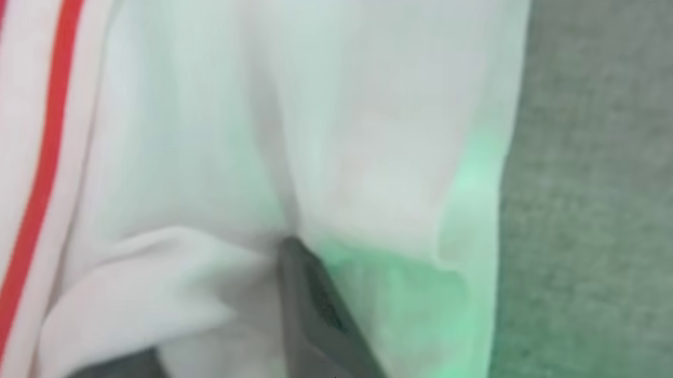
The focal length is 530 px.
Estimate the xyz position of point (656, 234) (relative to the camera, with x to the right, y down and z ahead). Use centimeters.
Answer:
(4.8, 0.7, 9.4)

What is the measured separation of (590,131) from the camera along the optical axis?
9.3 cm

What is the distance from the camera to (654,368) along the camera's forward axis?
0.094 m

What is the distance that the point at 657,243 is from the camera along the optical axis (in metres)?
0.094

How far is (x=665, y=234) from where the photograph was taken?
0.094 metres

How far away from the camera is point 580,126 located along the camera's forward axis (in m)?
0.093

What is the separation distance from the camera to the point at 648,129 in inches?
3.63

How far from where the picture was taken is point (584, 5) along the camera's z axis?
8.9cm

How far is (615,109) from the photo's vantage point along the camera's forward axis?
0.092m

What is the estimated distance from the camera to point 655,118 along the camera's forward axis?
0.301 ft

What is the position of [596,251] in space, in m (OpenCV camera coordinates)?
(0.040, 0.010, 0.095)
